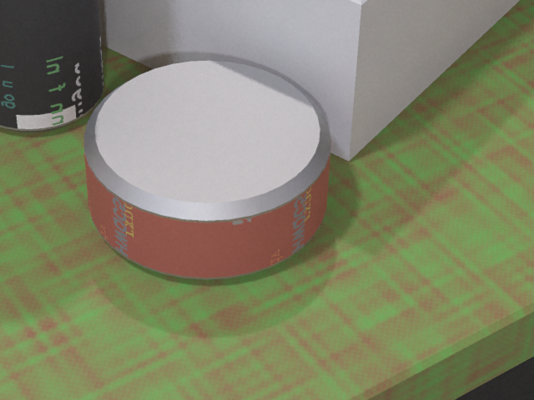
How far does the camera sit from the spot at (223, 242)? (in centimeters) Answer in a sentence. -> The camera is separated from the spot at (223, 242) by 48.4 centimetres.
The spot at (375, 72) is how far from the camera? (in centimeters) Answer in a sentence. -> The camera is separated from the spot at (375, 72) by 53.4 centimetres.
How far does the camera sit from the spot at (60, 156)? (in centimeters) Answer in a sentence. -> Measured from the camera, the spot at (60, 156) is 54.6 centimetres away.
